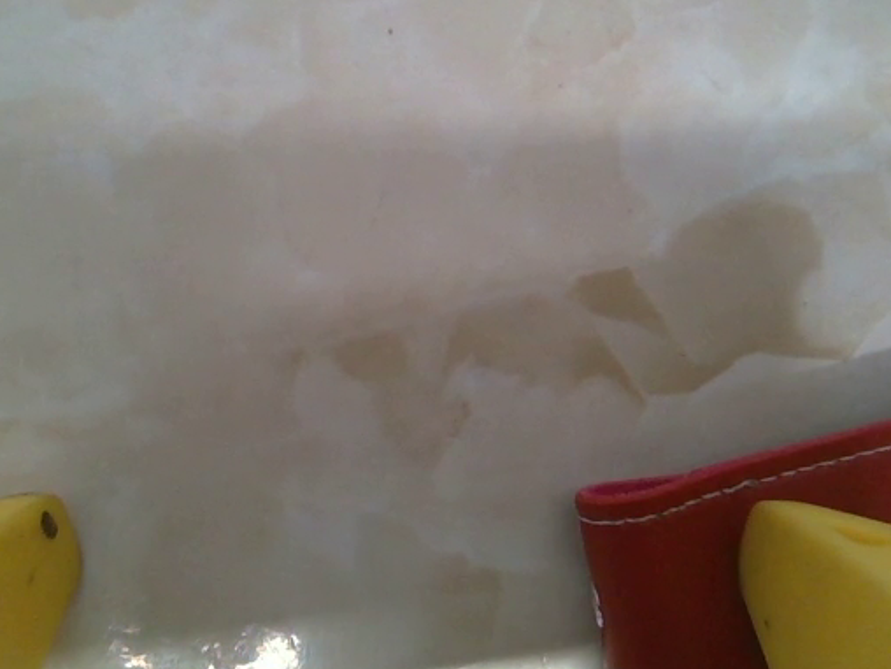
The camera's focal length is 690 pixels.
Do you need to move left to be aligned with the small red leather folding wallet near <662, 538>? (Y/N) N
